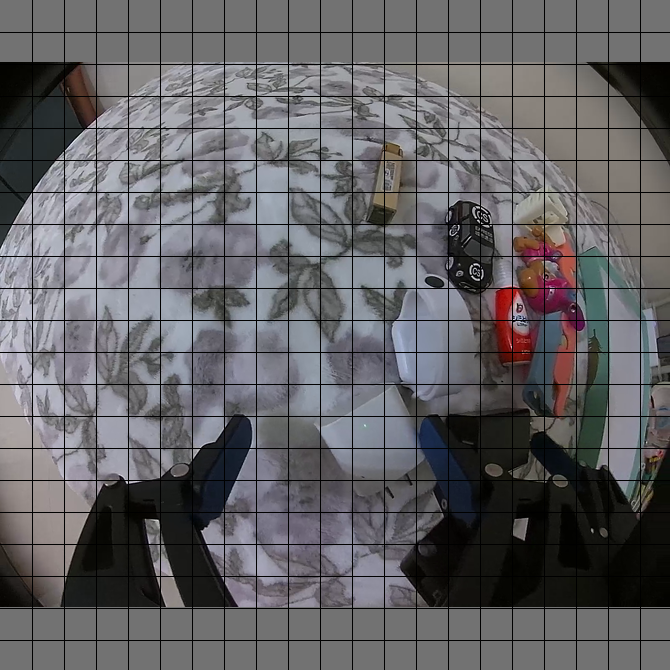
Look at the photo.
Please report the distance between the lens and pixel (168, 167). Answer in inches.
6.0

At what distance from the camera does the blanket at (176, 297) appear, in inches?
5.4

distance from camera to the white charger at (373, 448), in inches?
4.3

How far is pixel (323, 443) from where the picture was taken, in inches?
5.2

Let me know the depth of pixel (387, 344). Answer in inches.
5.7

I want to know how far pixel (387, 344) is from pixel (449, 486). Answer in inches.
3.4

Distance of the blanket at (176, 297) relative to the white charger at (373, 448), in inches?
5.6

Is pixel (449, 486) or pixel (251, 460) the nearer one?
pixel (449, 486)

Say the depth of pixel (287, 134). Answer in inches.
6.5

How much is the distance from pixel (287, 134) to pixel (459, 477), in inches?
10.5

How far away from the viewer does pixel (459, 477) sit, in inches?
2.9

